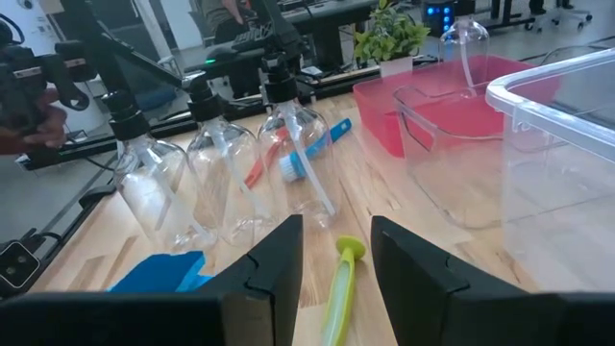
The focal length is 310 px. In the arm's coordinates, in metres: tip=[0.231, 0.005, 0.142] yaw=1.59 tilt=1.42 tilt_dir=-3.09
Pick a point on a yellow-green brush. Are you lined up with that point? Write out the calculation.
Yellow-green brush: at (336, 286)
Going straight down, the gripper lands: below the picture
Gap right in the picture ~ -0.012 m
Gap up in the picture ~ 0.100 m
Picture right, in the arm's axes = (cos(yaw), sin(yaw)) = (cos(1.59), sin(1.59)) = (-0.019, 1.000)
Picture up, in the arm's axes = (-sin(yaw), cos(yaw)) = (-1.000, -0.019)
Move = gap right * picture right + gap up * picture up = -0.012 * (-0.019, 1.000) + 0.100 * (-1.000, -0.019) = (-0.100, -0.014) m
Target = tip + move = (0.231, 0.005) + (-0.100, -0.014) = (0.131, -0.009) m
Length of the move = sqrt((-0.100)**2 + (-0.014)**2) = 0.101 m
Lined up (within 0.02 m)? 0.101 >= 0.02, so no
